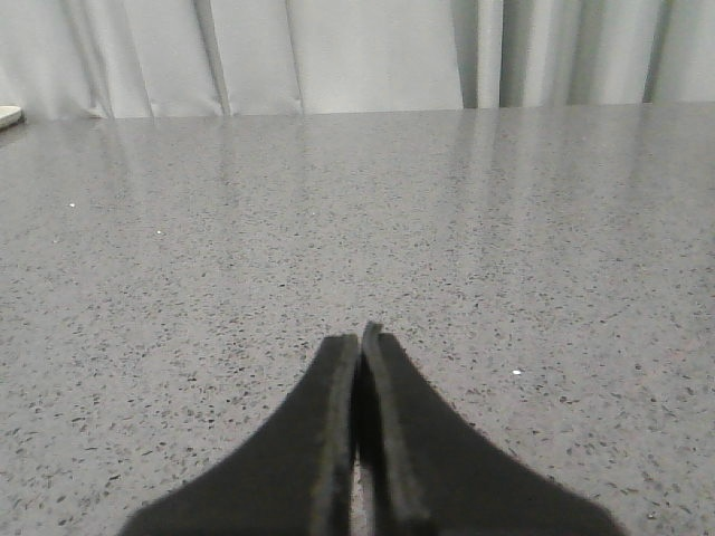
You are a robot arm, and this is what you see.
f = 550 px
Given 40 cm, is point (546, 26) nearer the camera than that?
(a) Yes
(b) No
(b)
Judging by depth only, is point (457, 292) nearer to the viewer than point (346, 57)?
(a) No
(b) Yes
(b)
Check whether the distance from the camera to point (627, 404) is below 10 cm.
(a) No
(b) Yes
(a)
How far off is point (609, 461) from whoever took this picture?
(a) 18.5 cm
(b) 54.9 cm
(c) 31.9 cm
(a)
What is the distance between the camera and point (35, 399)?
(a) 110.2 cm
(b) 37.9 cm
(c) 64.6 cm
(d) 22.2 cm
(d)
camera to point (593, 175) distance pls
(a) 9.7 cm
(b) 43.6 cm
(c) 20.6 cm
(b)
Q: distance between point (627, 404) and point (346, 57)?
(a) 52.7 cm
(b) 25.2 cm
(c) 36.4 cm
(a)
